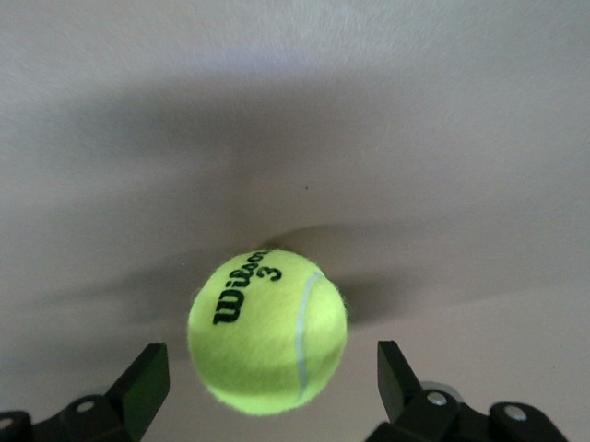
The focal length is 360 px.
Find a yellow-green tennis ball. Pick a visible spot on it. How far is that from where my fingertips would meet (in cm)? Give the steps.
Where the fingertips would meet: pixel (273, 352), depth ≈ 16.4 cm
Yellow-green tennis ball: pixel (267, 319), depth ≈ 13.5 cm
Ahead = object depth - fingertip depth = 13.5 - 16.4 = -2.9 cm
Right of the fingertips ≈ 0.0 cm
Down from the fingertips ≈ -2.3 cm
Straight-line distance = √(ahead² + right² + down²) = √((-2.9)² + 0.0² + (-2.3)²) = 3.7 cm
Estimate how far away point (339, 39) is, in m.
0.14
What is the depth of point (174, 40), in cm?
14.1
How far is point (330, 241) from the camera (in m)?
0.18
